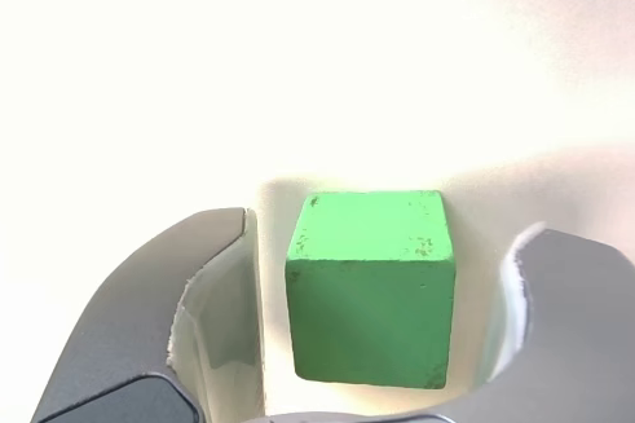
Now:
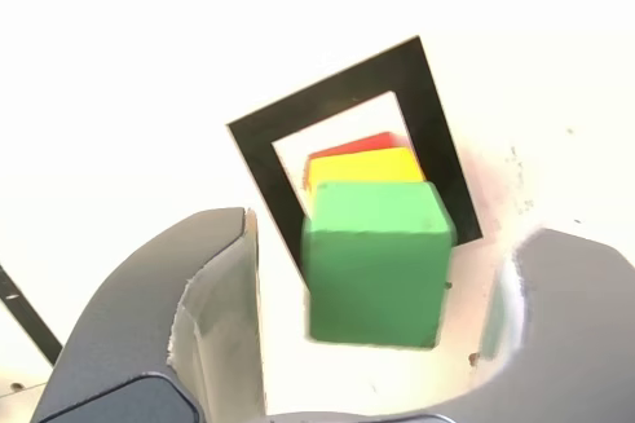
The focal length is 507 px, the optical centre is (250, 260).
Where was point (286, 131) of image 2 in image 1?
out of view
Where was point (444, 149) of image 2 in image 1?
out of view
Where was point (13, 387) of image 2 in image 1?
out of view
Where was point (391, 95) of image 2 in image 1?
out of view
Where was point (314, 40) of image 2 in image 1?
out of view
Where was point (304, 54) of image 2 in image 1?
out of view
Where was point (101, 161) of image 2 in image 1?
out of view
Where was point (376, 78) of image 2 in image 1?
out of view
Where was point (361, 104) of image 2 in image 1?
out of view
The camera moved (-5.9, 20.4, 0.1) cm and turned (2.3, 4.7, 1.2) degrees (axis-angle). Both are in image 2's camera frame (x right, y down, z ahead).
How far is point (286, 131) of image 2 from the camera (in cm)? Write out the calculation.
Same point in image 1: out of view, so can't triangulate
Estimated depth ≈ 24.9 cm
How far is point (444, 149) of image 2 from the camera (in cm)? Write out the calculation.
Same point in image 1: out of view, so can't triangulate
Estimated depth ≈ 24.2 cm
